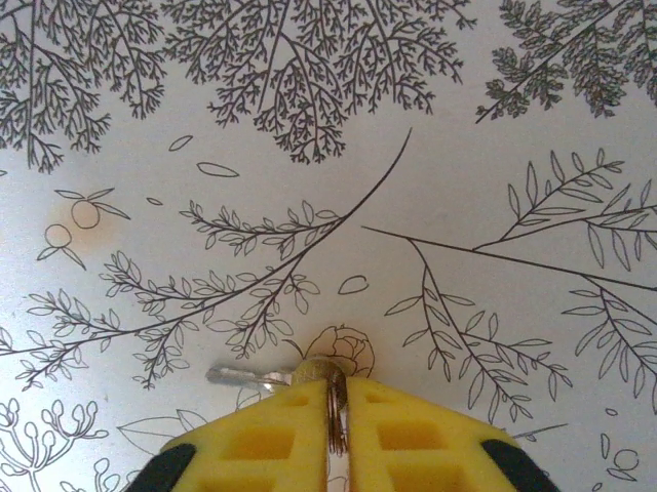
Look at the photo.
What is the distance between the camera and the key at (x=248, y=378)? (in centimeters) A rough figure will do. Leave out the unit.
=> 10
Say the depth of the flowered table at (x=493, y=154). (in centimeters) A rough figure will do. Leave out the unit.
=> 8
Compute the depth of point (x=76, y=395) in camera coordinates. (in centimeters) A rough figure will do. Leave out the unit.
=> 10
